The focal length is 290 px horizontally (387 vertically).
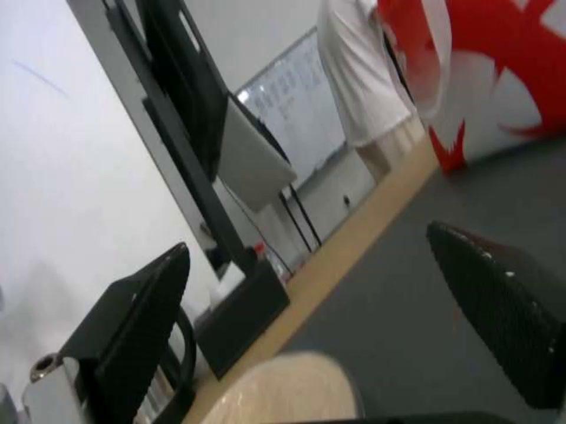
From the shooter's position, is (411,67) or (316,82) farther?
(316,82)

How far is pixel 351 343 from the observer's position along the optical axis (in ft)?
1.19

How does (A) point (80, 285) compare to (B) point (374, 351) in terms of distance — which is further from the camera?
(A) point (80, 285)

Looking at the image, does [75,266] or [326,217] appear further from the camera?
[326,217]

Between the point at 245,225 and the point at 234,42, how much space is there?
55.13 inches

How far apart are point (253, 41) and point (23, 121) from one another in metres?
2.58

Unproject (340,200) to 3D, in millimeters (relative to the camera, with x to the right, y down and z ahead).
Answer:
(618, -117, 3074)

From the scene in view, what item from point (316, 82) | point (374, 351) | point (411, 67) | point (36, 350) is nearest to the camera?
point (374, 351)

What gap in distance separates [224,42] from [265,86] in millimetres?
535

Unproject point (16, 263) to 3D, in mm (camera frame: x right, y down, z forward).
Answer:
(-617, 84, 659)

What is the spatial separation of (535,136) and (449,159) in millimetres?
130

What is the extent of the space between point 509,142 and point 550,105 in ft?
0.21

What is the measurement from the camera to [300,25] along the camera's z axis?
3.03 metres

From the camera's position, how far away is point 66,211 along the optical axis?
26.98 inches

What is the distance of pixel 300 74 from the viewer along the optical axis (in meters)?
2.95

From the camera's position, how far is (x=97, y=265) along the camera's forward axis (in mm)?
700

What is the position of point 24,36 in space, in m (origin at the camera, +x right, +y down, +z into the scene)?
(-0.607, -0.316, 0.668)

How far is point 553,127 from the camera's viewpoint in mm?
378

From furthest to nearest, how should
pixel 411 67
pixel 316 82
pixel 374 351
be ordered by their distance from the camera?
1. pixel 316 82
2. pixel 411 67
3. pixel 374 351

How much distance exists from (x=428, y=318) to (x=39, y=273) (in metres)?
0.82

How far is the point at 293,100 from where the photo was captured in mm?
2931

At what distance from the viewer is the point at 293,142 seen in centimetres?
294.3

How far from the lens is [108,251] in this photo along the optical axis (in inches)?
27.82
